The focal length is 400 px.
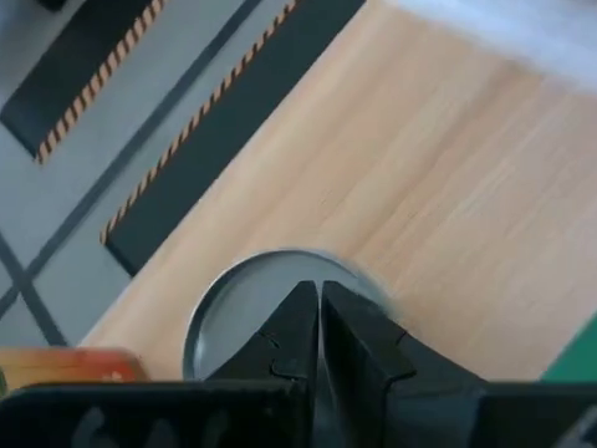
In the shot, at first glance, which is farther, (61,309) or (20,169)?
(20,169)

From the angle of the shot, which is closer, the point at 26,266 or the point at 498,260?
the point at 498,260

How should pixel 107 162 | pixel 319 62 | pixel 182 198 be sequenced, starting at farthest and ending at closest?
pixel 107 162, pixel 182 198, pixel 319 62

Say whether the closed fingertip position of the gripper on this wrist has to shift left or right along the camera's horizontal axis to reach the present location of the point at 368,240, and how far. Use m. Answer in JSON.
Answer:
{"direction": "right", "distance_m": 0.031}

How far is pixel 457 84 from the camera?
0.222m

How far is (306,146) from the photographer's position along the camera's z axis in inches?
9.42

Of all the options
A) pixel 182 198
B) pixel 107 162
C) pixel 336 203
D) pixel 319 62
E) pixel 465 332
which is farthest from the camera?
pixel 107 162

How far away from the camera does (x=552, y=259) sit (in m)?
0.186

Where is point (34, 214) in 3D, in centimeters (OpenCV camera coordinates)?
(-113.4, -4.0, 167.0)

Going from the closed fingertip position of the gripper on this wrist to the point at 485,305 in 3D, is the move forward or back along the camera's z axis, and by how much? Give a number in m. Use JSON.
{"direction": "forward", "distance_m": 0.079}

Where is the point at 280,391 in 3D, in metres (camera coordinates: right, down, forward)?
(-0.002, 0.014, 0.035)

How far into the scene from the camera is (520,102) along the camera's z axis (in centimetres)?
20.9

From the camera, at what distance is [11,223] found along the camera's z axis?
1703mm

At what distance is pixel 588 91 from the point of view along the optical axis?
20.0 centimetres

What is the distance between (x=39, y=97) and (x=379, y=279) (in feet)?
7.097

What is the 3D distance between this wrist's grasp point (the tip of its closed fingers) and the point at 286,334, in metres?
0.038

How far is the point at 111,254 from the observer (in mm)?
1489

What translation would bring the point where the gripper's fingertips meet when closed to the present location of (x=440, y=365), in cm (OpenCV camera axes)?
(1.6, 0.2, -4.7)

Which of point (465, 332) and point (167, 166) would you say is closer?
point (465, 332)

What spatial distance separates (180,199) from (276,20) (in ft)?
2.500

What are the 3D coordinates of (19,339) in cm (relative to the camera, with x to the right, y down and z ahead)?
(-110.3, 45.4, 152.7)

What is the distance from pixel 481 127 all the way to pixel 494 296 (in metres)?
0.087

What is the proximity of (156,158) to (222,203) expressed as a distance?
140.2cm

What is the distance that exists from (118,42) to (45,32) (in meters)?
0.531

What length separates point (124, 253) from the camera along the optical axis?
4.836 feet

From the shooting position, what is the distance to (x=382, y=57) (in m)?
0.240

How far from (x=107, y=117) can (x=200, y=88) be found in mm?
451
